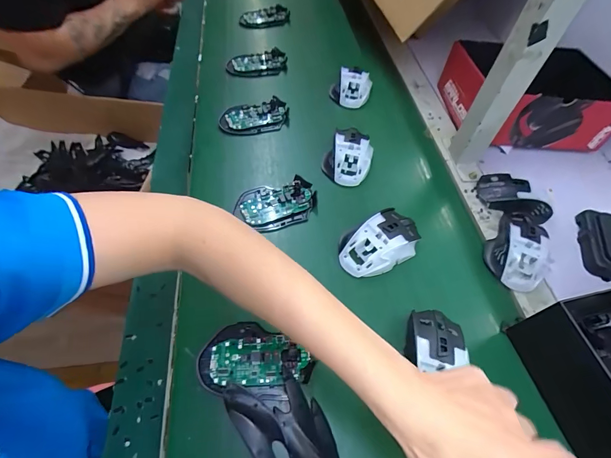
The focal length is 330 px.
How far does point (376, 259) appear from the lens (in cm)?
39.7

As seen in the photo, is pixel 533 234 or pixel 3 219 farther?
pixel 533 234

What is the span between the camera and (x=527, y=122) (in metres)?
0.511

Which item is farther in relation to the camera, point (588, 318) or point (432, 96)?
point (432, 96)

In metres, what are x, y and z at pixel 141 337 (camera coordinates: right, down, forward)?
(-0.175, 0.116, 0.351)

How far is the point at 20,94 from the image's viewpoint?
2.813 ft

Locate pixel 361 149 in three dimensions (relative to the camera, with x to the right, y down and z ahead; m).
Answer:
(0.084, -0.120, 0.493)

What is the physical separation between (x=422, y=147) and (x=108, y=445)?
93.2 cm

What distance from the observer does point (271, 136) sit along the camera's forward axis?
1.815ft

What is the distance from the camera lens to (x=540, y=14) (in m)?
0.347

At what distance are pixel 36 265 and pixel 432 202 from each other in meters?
0.910

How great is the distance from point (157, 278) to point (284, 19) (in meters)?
0.686

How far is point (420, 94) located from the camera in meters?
0.631

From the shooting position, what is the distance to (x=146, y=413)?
31.0 centimetres

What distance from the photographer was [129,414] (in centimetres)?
31.0

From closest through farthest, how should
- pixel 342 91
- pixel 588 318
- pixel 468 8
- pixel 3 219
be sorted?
pixel 3 219, pixel 588 318, pixel 342 91, pixel 468 8

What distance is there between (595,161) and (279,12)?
710 mm

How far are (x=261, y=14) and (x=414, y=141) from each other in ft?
1.709

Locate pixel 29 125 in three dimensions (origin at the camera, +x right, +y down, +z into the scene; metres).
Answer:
(-0.766, -0.288, 0.912)

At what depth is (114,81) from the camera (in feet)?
3.180

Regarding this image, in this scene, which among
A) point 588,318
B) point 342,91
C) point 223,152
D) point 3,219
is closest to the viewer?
point 3,219

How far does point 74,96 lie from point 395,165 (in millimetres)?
880

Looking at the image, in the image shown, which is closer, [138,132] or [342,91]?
[342,91]
